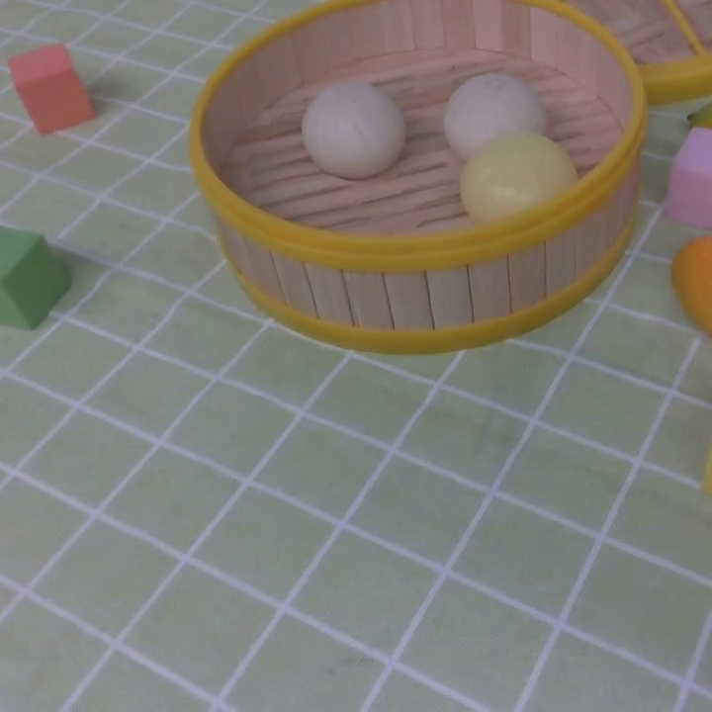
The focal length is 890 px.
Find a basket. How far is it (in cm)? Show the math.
Pixel: (420, 287)
Edges: (194, 177), (639, 177)
Apparent span = 639 − 194 = 445 px
Physical span ≈ 20.7 cm
Depth = focal length × physical span ÷ apparent span = 890 × 20.7 ÷ 445 = 41.4 cm
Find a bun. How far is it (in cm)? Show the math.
Pixel: (354, 128)
Edges: (302, 136), (405, 123)
Apparent span = √((405 − 302)² + (136 − 123)²) = 104 px
Physical span ≈ 5.3 cm
Depth = focal length × physical span ÷ apparent span = 890 × 5.3 ÷ 104 = 45.4 cm
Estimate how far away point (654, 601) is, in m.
0.33
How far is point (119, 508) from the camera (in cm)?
37.7
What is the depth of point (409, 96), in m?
0.51
